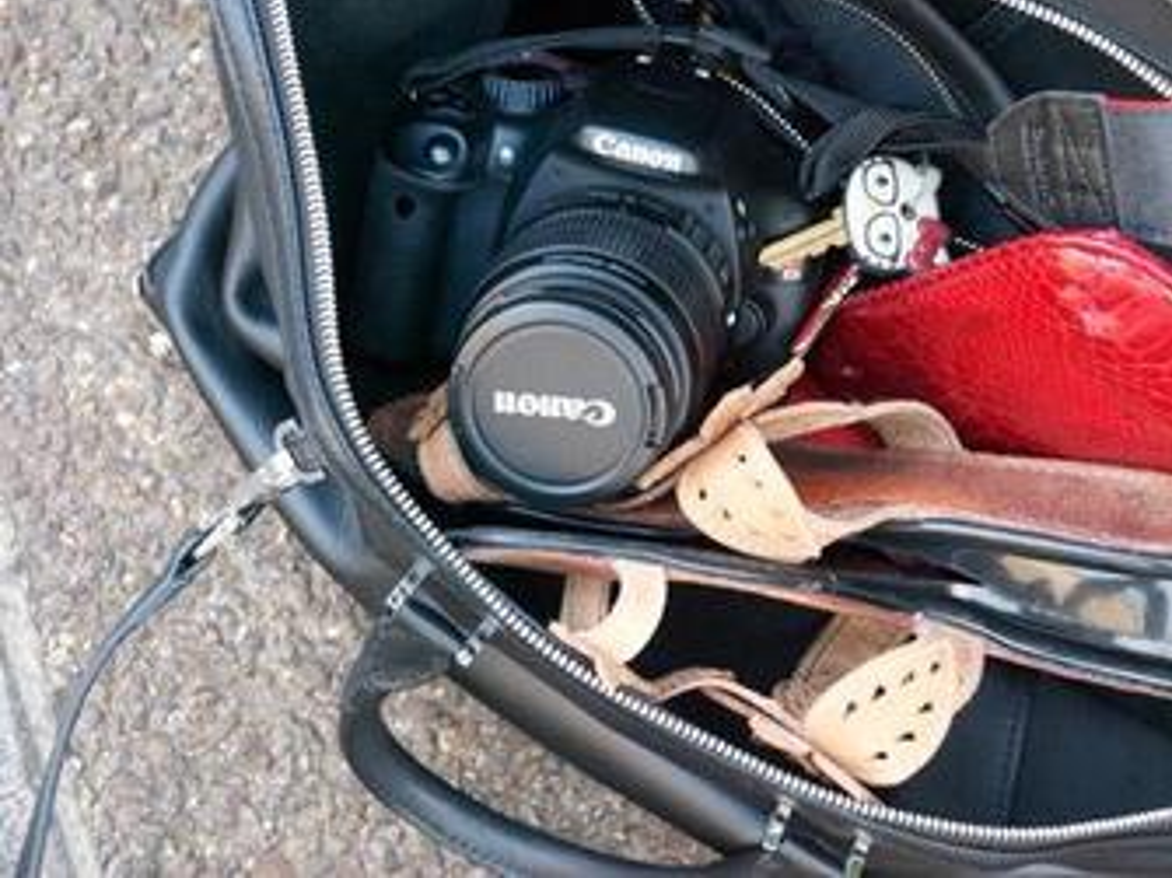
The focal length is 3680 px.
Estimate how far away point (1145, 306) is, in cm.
105.9
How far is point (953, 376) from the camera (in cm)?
114.4
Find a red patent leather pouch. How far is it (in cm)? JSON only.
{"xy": [1075, 362], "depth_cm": 110.1}
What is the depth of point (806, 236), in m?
1.11
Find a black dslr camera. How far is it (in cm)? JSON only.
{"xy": [582, 264], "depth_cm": 103.7}
